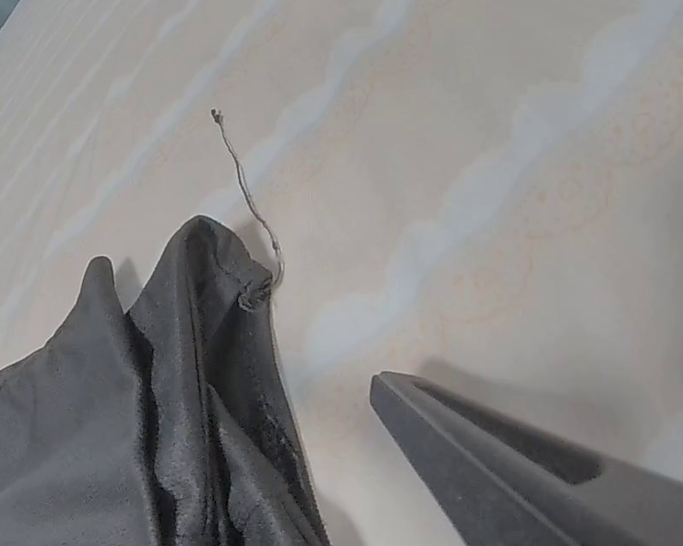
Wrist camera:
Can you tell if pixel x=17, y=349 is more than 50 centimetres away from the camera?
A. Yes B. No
B
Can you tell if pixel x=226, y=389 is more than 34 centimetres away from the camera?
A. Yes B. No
B
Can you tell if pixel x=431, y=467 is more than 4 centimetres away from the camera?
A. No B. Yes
B
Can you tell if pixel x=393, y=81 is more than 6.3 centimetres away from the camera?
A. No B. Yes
B
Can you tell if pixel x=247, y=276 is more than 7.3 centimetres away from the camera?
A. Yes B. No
A
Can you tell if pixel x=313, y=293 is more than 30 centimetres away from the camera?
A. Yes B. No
B
